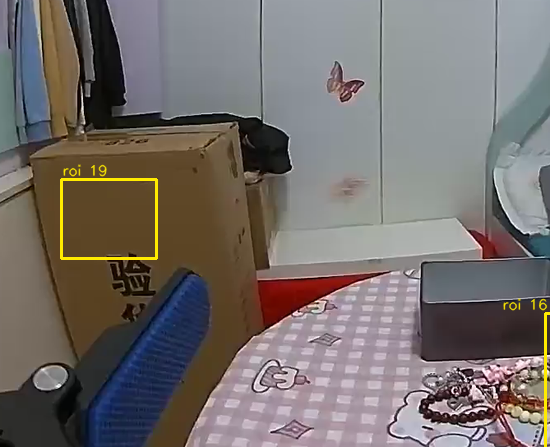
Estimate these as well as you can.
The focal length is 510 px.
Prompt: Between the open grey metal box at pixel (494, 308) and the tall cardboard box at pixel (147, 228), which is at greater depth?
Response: the tall cardboard box

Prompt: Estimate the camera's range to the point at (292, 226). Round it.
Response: 177 cm

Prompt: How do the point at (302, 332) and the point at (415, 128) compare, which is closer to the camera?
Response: the point at (302, 332)

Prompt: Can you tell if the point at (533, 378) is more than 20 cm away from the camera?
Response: yes

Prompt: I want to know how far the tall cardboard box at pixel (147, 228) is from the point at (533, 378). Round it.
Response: 82 cm

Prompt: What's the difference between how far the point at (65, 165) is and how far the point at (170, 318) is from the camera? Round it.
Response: 91 cm

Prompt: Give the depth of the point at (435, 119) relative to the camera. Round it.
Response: 160 cm

